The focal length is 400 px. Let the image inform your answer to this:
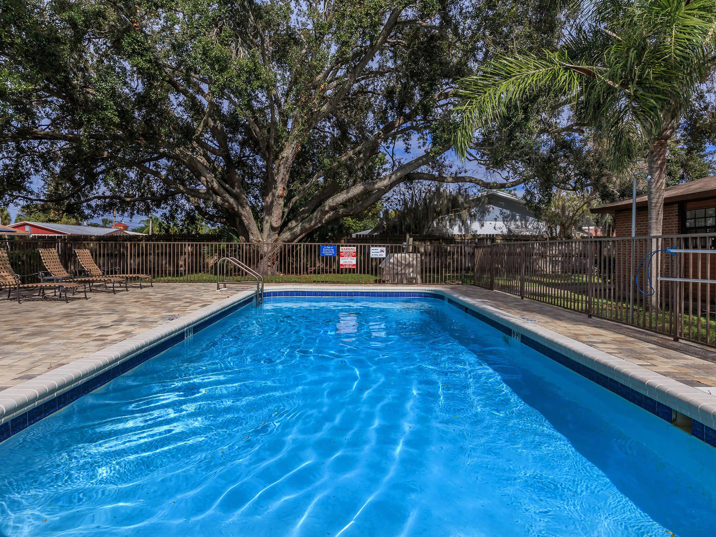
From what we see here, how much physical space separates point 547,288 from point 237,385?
6.66 m

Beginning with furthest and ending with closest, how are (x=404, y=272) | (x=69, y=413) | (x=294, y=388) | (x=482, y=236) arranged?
1. (x=482, y=236)
2. (x=404, y=272)
3. (x=294, y=388)
4. (x=69, y=413)

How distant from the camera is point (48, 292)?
1035cm

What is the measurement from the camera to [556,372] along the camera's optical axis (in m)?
4.91

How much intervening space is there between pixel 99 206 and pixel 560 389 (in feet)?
71.6

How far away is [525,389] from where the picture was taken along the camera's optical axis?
4.70 metres

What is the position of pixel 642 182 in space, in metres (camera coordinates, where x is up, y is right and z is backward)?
(4.34, 14.38, -20.05)

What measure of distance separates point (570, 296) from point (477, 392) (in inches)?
164

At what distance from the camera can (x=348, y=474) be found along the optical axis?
3.04 meters

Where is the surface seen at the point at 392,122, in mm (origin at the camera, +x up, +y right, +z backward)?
(6388, 1534, -17611)

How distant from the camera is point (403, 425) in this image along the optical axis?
12.6ft

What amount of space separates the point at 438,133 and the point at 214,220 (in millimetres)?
12884

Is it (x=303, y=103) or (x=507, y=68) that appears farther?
(x=303, y=103)

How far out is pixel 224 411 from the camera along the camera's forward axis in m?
4.09

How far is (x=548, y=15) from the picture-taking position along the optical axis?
12.1 meters

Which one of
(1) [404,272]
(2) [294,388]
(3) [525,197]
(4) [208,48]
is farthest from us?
(3) [525,197]

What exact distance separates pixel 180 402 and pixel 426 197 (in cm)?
1817

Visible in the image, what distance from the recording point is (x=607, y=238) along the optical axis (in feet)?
19.3

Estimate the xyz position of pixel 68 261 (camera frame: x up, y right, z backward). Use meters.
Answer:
(0.26, -10.29, -14.61)

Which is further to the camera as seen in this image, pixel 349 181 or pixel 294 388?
pixel 349 181

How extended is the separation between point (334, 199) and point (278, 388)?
12453mm

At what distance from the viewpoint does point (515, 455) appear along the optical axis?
10.7 feet
